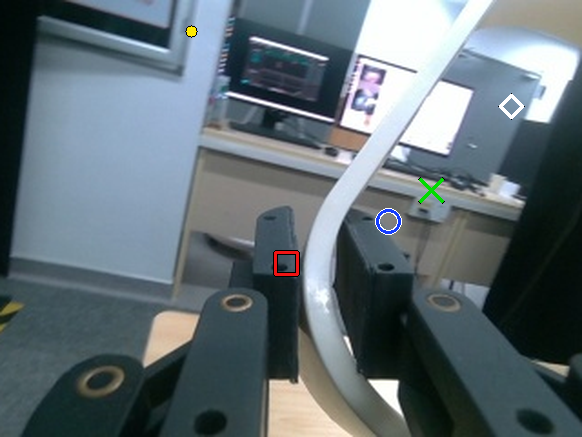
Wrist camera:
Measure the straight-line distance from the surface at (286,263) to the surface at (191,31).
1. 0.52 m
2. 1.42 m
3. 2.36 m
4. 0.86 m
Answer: 2. 1.42 m
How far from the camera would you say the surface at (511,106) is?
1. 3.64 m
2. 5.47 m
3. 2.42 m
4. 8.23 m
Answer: 3. 2.42 m
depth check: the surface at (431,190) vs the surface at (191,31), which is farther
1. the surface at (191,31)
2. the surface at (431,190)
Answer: 2. the surface at (431,190)
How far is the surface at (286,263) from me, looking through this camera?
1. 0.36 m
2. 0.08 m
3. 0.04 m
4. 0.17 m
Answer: 2. 0.08 m
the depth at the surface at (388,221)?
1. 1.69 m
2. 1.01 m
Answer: 1. 1.69 m
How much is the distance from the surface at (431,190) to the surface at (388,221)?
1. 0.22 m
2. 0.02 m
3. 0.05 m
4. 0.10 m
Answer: 1. 0.22 m
